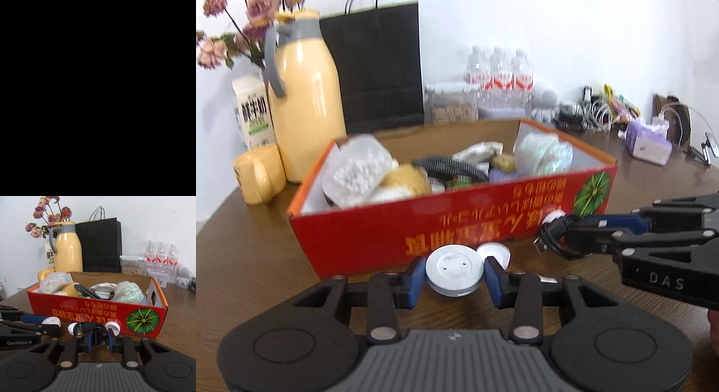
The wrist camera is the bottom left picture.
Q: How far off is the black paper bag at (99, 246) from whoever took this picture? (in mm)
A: 540mm.
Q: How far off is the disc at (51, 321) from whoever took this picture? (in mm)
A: 196mm.
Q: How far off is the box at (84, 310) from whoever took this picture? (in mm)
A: 212mm.
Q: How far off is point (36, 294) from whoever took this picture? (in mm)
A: 244mm.
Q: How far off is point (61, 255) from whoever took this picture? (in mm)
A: 467mm.
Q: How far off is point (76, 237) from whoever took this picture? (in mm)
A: 476mm.
